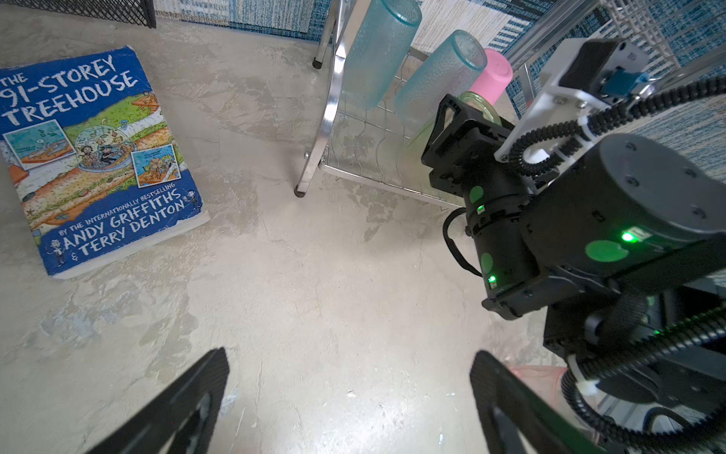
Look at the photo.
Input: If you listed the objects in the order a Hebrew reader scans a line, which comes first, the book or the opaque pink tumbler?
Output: The opaque pink tumbler.
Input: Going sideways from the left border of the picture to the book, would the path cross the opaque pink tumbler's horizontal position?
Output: No.
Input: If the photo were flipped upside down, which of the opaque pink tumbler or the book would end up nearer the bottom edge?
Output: The opaque pink tumbler.
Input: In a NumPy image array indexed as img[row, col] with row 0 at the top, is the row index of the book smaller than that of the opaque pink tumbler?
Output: No.
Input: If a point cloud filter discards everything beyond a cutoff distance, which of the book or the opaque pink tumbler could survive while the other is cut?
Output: The book.
